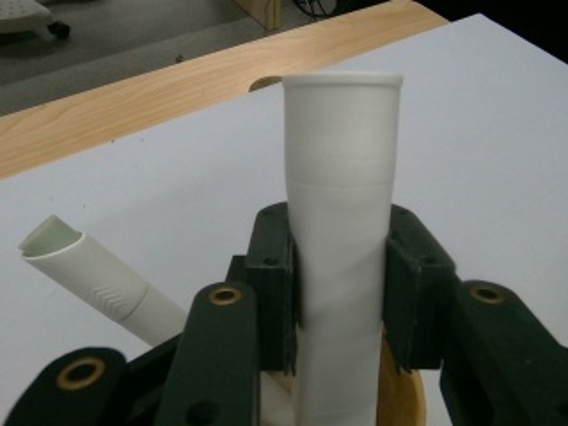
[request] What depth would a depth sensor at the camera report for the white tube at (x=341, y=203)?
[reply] About 7.8 cm.
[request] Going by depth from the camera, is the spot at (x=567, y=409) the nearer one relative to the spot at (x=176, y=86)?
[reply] Yes.
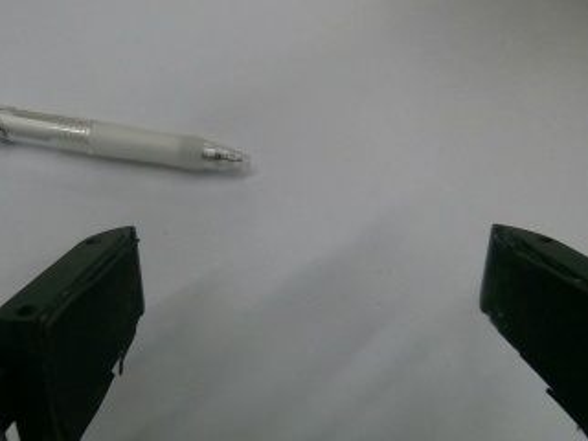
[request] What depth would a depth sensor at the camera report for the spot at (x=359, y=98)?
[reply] About 16.7 cm.
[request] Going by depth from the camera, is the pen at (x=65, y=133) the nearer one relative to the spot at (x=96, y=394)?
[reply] No.
